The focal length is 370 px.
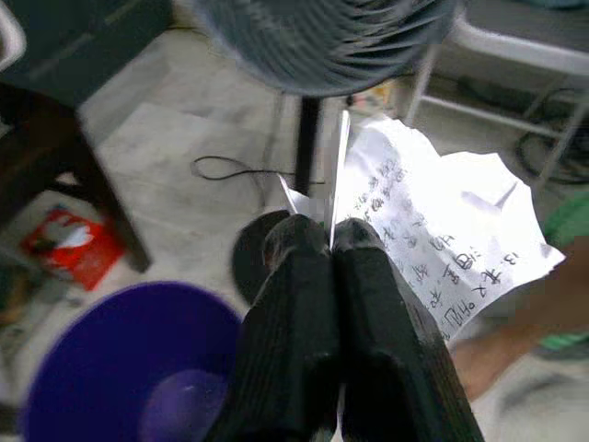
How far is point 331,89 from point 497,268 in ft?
0.916

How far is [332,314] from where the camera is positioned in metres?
0.062

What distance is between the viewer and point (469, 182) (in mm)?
122

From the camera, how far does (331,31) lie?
0.325 m

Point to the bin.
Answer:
(138,369)

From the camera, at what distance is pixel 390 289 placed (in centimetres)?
6.5

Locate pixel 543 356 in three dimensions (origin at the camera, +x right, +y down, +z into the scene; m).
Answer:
(0.558, 0.304, 0.830)

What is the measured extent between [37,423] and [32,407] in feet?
0.062

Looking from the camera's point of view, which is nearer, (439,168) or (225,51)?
(439,168)

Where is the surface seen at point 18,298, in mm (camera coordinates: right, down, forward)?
(-579, 166, 791)

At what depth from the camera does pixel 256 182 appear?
1.016 m

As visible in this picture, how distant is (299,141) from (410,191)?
0.466 meters

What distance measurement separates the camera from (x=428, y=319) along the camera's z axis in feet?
0.215

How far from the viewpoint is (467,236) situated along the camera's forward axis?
11.4cm

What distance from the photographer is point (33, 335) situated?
31.21 inches

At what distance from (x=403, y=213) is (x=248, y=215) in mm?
849

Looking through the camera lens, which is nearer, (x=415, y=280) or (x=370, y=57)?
(x=415, y=280)
